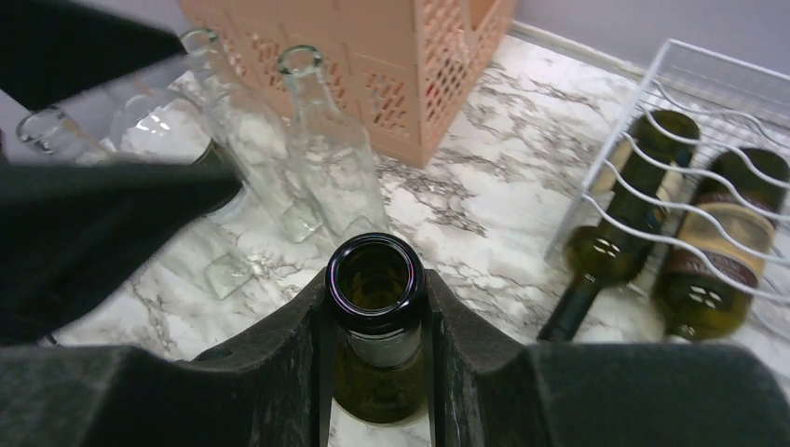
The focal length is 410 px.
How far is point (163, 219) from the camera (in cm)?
14.7
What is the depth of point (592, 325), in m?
0.411
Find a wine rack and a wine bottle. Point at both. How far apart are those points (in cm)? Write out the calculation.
Wine rack: at (730, 93), depth ≈ 53.5 cm
Wine bottle: at (379, 348), depth ≈ 12.7 cm
Offset in the image plane ≈ 50.1 cm
Depth offset = 53.5 − 12.7 = 40.8 cm
Straight-line distance = √(offset in the image plane² + depth offset²) = √(50.1² + 40.8²) = 64.6 cm
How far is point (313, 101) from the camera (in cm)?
26.7
